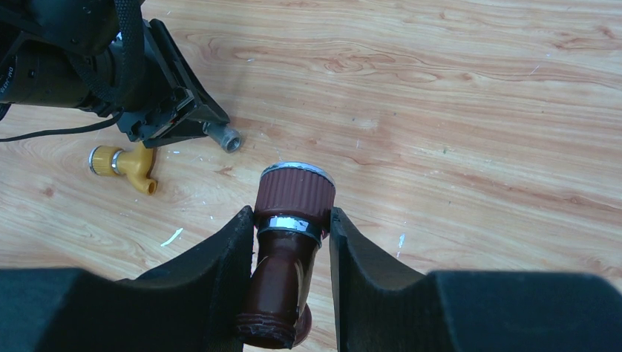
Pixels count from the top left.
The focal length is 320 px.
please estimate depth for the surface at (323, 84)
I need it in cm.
38.2 centimeters

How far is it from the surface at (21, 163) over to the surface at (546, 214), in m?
0.663 meters

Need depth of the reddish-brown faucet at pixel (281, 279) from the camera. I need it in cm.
11.1 centimeters

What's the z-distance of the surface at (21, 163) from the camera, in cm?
45.3 centimeters

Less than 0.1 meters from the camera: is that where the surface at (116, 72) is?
Nope

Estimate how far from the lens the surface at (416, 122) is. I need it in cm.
34.9 centimeters

